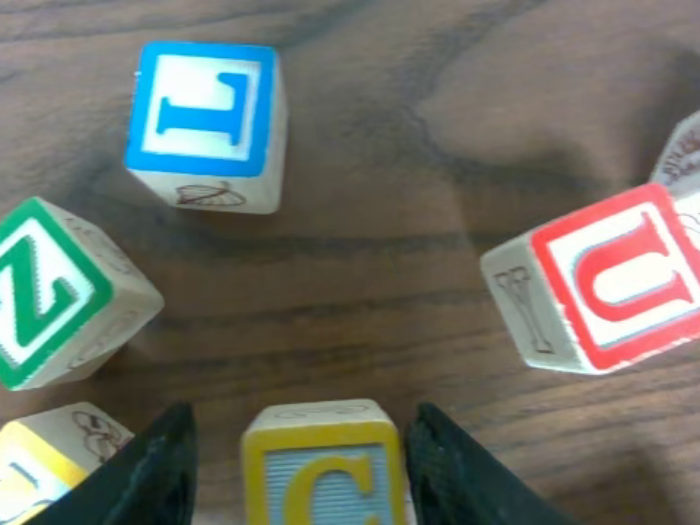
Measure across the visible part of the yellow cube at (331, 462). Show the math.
Actual size ~ 3.0 cm
Edge pixels: (242, 462), (401, 462)
Size in the image = 401 - 242 = 159 px
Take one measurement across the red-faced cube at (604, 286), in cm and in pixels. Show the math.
Actual size ~ 3.0 cm
Edge pixels: (574, 213), (636, 361)
Size in the image = sqrt((636 - 574)**2 + (361 - 213)**2) = 160 px
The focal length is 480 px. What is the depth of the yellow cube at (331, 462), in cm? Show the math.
Depth = focal length * actual size / size in the image = 480 * 3.0 / 159 = 9.1 cm
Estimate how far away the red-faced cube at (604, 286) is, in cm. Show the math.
Depth = focal length * actual size / size in the image = 480 * 3.0 / 160 = 9.0 cm
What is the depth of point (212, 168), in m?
0.10
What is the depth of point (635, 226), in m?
0.09
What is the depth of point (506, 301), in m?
0.11
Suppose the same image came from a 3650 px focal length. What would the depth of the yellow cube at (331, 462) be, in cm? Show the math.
Depth = focal length * actual size / size in the image = 3650 * 3.0 / 159 = 68.9 cm
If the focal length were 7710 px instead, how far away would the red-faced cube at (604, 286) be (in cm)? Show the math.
Depth = focal length * actual size / size in the image = 7710 * 3.0 / 160 = 144.6 cm
